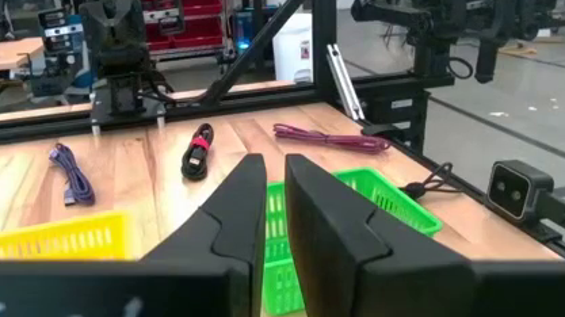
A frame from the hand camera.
> If this photo were mirrored left to right, would the yellow basket at pixel <90, 237> end up on the right half?
yes
> Is the yellow basket at pixel <90, 237> lost if only the right half of the frame is kept?
yes
